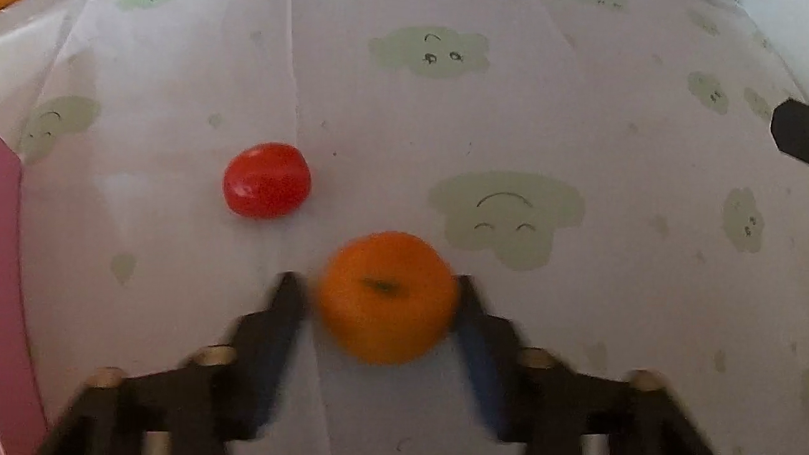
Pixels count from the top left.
> From the shiny red round tomato-like fruit at pixel [266, 189] to the small green stalk at pixel [385, 287]: what is the 3D move in camera-relative left/right, up/down and forward/back? [cm]
right: 3.9 / down: 2.6 / back: 2.5
> At a 2 centimeters opening, is the shiny red round tomato-like fruit at pixel [266, 189] too wide for the gripper fingers?
yes
